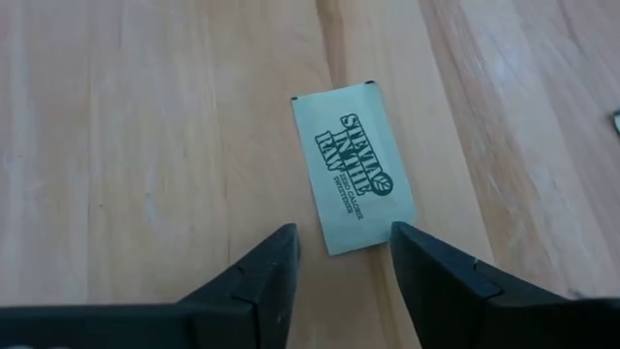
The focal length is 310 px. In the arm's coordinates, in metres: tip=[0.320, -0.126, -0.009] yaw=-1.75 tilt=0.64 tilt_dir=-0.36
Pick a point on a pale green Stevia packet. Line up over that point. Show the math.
Pale green Stevia packet: pixel (353, 179)
Going straight down, the gripper lands at: (341, 232)
Error right in the image: about 0.005 m
Error up in the image: about 0.019 m
Image right, in the arm's axes = (cos(yaw), sin(yaw)) = (cos(-1.75), sin(-1.75)) = (-0.178, -0.984)
Image up, in the arm's axes = (-sin(yaw), cos(yaw)) = (0.984, -0.178)
Move = error right * image right + error up * image up = 0.005 * (-0.178, -0.984) + 0.019 * (0.984, -0.178) = (0.018, -0.008) m
Target = tip + move = (0.320, -0.126) + (0.018, -0.008) = (0.338, -0.134) m
Distance to move = sqrt(0.018^2 + (-0.008)^2) = 0.01970 m
Lined up before the move (within 0.02 m)? 0.01970 < 0.02, so yes
